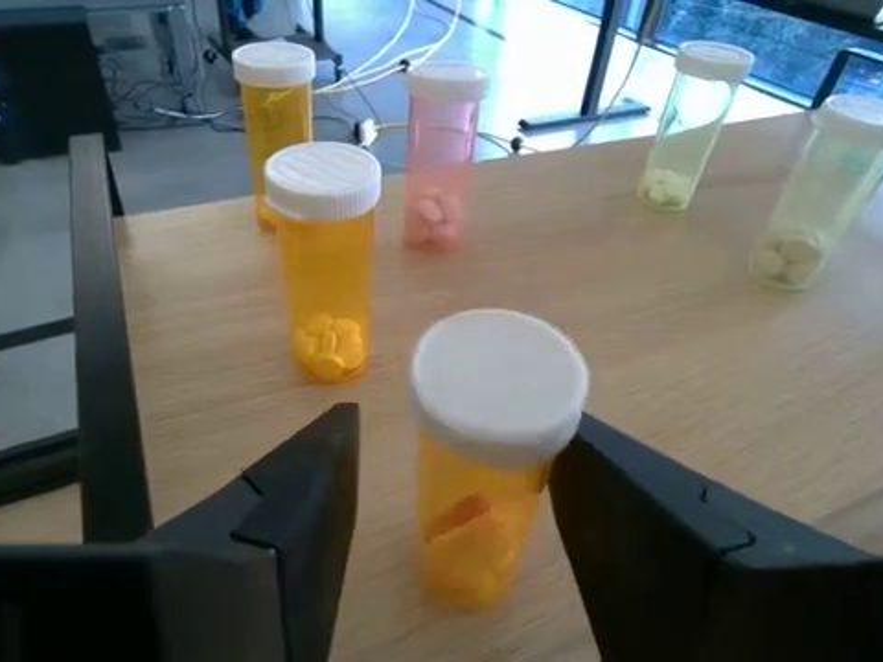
How far do I shift left or right to line up with the orange bottle at pixel (x=492, y=460)? I need it in m.
Answer:
0.004 to the right
